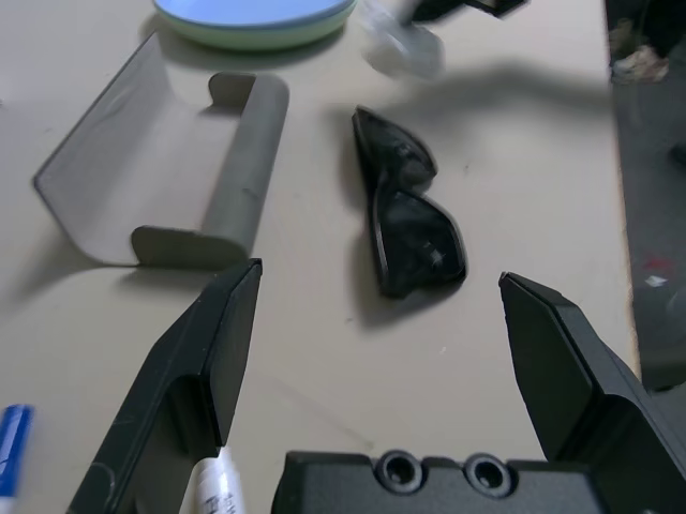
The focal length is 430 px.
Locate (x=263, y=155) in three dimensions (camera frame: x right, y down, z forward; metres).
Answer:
(-0.048, -0.063, 0.255)

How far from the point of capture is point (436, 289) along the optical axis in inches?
9.06

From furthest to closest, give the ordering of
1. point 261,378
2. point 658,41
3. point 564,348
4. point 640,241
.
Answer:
point 658,41
point 640,241
point 261,378
point 564,348

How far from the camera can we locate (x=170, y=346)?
0.269 ft

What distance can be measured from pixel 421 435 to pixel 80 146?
0.22 meters

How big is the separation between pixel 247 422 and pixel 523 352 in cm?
12.4

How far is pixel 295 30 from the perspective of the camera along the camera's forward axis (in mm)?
363

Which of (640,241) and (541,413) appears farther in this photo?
(640,241)

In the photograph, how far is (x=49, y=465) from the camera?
0.17 meters

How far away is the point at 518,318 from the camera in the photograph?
0.11m

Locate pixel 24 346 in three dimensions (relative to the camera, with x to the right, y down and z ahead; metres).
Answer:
(-0.150, 0.041, 0.199)

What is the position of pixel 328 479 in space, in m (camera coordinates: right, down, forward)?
(-0.002, 0.029, 0.055)

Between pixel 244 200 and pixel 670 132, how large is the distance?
2.08m

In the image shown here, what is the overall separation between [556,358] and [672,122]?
7.224 feet

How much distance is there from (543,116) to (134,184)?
0.31 meters

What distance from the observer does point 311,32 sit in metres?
0.38

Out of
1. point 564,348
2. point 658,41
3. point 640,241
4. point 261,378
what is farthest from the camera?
point 658,41

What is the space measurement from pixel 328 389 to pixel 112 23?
427 millimetres

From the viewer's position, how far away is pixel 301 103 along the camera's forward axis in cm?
34.0

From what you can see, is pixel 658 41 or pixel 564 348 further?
pixel 658 41

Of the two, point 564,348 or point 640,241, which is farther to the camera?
point 640,241

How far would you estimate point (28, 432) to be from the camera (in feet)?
0.56

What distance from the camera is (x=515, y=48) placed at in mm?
416
